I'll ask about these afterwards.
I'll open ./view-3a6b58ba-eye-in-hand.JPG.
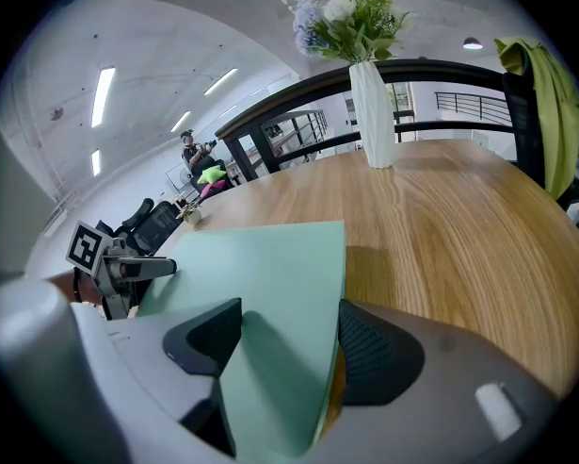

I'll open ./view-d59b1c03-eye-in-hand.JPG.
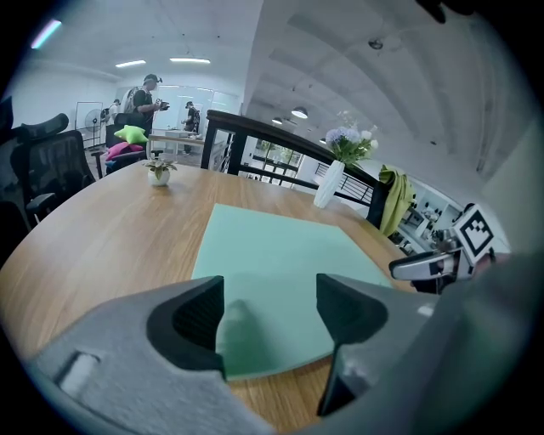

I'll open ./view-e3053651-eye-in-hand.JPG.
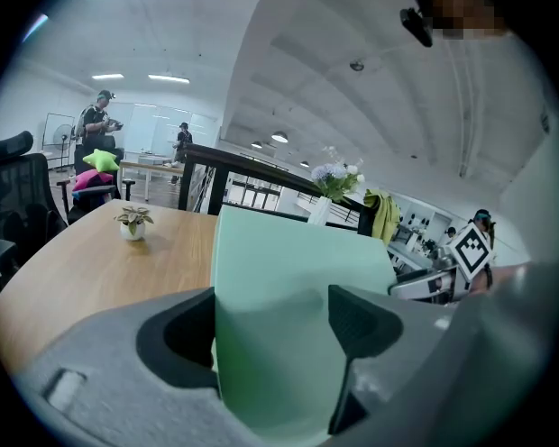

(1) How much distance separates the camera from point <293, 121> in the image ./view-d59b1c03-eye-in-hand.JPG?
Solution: 567.1 centimetres
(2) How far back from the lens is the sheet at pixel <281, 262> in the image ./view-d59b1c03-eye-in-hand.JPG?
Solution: 13.3 centimetres
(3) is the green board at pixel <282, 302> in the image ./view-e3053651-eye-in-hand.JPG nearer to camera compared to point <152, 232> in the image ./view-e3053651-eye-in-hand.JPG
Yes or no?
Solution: Yes
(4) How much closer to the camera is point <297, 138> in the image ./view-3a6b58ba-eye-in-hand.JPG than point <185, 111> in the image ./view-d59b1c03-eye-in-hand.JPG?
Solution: 157.2 centimetres
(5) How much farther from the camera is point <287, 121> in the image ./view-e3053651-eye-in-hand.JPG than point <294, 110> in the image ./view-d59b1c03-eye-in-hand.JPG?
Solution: 129.6 centimetres
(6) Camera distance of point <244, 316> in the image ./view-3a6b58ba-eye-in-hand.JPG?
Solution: 9.6 centimetres
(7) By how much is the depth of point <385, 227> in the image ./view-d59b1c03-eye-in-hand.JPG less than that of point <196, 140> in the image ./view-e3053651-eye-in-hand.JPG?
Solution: 276.0 centimetres
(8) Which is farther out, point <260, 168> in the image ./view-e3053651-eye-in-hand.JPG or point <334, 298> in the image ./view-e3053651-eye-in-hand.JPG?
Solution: Point <260, 168> in the image ./view-e3053651-eye-in-hand.JPG
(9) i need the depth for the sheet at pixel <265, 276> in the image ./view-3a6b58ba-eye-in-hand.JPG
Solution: 10.8 centimetres
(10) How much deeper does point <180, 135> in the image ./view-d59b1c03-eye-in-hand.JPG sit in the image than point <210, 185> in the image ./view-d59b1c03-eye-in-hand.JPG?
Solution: 94.5 centimetres
